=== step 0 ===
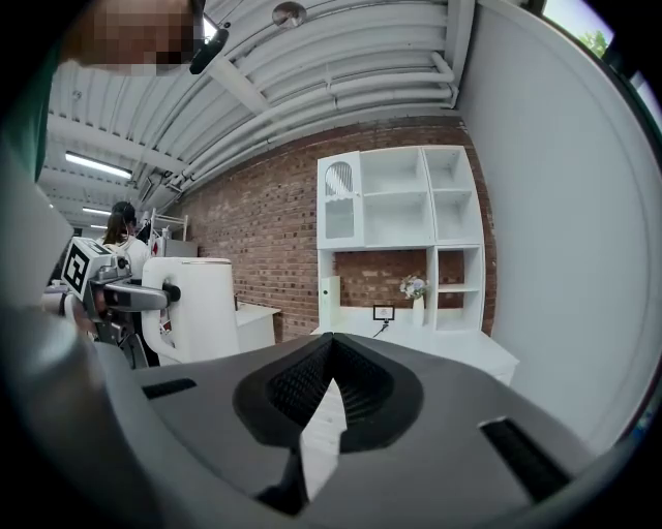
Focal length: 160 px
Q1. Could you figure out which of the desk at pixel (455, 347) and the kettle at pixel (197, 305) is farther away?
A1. The desk.

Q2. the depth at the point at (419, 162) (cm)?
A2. 85.0 centimeters.

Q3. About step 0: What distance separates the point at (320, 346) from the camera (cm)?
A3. 8.6 centimeters.

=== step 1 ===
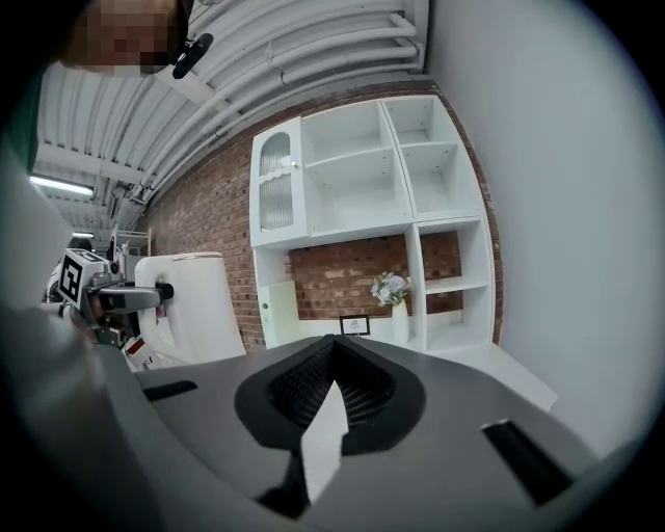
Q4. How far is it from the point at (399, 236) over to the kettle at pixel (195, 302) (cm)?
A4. 88.2 centimeters.

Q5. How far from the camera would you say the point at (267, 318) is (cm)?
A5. 66.0 centimeters.

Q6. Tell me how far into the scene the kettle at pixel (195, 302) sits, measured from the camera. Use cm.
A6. 21.9 centimeters.

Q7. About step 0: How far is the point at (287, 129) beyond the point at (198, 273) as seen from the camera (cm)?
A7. 119.3 centimeters.

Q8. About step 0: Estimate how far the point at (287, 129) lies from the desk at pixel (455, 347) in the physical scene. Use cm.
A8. 235.2 centimeters.

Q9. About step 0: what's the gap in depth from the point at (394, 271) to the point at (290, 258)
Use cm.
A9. 30.8 centimeters.

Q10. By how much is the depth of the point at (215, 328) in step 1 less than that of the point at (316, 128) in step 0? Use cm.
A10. 114.0 centimeters.

